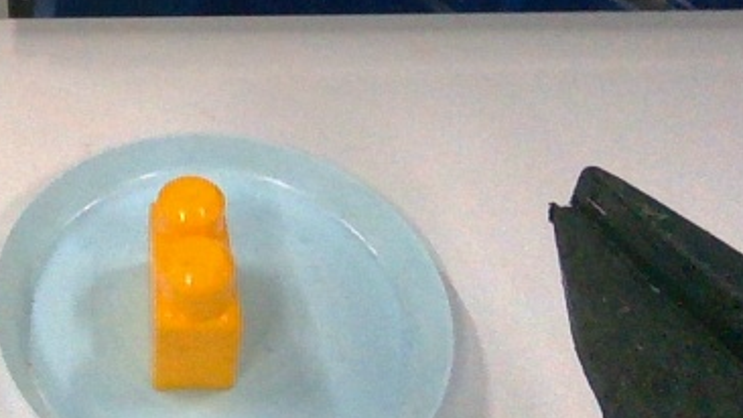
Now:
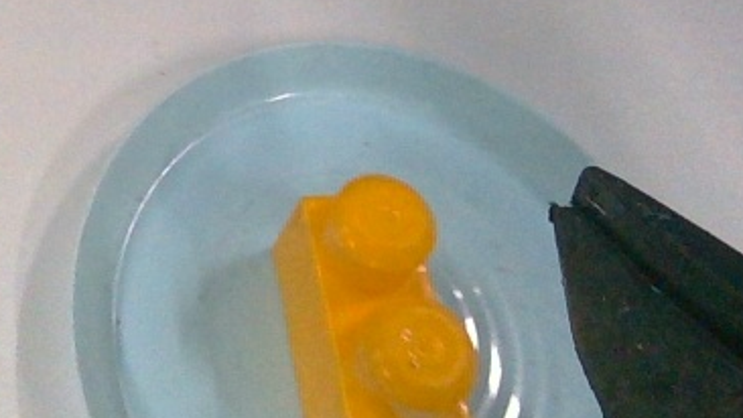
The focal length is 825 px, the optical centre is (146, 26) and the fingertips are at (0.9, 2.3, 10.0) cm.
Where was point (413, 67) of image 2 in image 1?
[263, 150]
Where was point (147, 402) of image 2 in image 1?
[43, 349]
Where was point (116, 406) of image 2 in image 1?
[22, 350]
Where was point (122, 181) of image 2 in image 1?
[42, 215]
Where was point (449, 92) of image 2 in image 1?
[290, 166]
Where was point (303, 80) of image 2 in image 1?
[185, 161]
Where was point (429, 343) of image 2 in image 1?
[210, 260]
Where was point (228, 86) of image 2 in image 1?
[129, 162]
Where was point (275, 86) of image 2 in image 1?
[164, 164]
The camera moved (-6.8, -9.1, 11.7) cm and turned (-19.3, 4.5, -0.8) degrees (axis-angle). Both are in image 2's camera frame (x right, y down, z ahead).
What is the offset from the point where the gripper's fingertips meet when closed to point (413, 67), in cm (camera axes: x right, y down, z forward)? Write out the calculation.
Same point in image 1: (263, 150)
Lens distortion: small
Corrected for the turn = (263, 150) rotated by (19.3, -4.5, 0.8) degrees = (198, -129)
Disparity in x = 198 − 413 = -215 px
Pixels from centre = 198 − 146 = 52 px
Depth = (focal length × move right − pixels from centre × move ahead) / disparity = (825 × (-6.8) − 52 × 11.7) / (-215) = (-5610 − 608.4) / (-215) = -6218.4 / (-215) = 28.9 cm
Right of the camera = (x − centre x) × depth / focal length = (413 − 146) × 28.9 / 825 = 9.4 cm
Down from the camera = (y − centre y) × depth / focal length = (67 − 26) × 28.9 / 825 = 1.4 cm
From the fingertips = (right, down, depth) − fingertips = (9.4, 1.4, 28.9) − (0.9, 2.3, 10.0) = (8.5, -0.9, 18.9) cm
If I closed now, would that point be between the fingertips? no
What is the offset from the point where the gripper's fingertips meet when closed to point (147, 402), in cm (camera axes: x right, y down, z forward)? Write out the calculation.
Same point in image 1: (43, 349)
Lens distortion: small
Corrected for the turn = (43, 349) rotated by (19.3, -4.5, 0.8) degrees = (-17, 56)
Disparity in y = 56 − 402 = -346 px
Pixels from centre = 56 − 26 = 30 px
Depth = (focal length × move down − pixels from centre × move ahead) / disparity = (825 × (-9.1) − 30 × 11.7) / (-346) = (-7507.5 − 351) / (-346) = -7858.5 / (-346) = 22.7 cm
Right of the camera ≈ 0.0 cm
Down from the camera ≈ 10.5 cm
From the fingertips = (right, down, depth) − fingertips = (0.0, 10.5, 22.7) − (0.9, 2.3, 10.0) = (-0.9, 8.2, 12.7) cm
If I closed now, would that point be between the fingertips? no
